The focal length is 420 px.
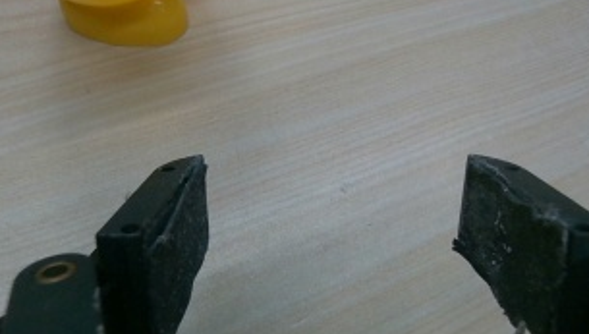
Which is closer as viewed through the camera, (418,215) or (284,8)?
(418,215)

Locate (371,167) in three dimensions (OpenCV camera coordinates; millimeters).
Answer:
(29, 0, 157)

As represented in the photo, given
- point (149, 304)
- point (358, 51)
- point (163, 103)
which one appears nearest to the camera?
point (149, 304)

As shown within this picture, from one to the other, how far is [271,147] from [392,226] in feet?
0.172

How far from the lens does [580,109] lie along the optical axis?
185mm

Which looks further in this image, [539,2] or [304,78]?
[539,2]

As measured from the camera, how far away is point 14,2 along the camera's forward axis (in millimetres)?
177

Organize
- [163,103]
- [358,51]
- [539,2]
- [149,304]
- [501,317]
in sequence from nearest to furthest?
1. [149,304]
2. [501,317]
3. [163,103]
4. [358,51]
5. [539,2]

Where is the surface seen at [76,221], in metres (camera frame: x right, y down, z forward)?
(-0.069, 0.017, 0.135)

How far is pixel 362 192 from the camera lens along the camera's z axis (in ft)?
0.498

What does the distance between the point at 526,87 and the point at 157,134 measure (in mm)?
161

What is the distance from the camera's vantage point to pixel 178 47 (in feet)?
0.576

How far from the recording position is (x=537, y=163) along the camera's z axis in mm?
167

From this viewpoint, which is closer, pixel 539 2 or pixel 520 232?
pixel 520 232

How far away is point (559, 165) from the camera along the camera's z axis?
16.8 centimetres

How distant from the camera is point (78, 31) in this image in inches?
6.71

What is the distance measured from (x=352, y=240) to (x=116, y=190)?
8.1cm

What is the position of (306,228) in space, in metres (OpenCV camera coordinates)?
(0.004, 0.021, 0.143)

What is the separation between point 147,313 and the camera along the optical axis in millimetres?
70

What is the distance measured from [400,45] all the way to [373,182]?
7.5 centimetres

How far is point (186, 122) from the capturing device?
157 mm

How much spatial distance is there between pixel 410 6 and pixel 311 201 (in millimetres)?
120

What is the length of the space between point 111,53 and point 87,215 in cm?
7.1
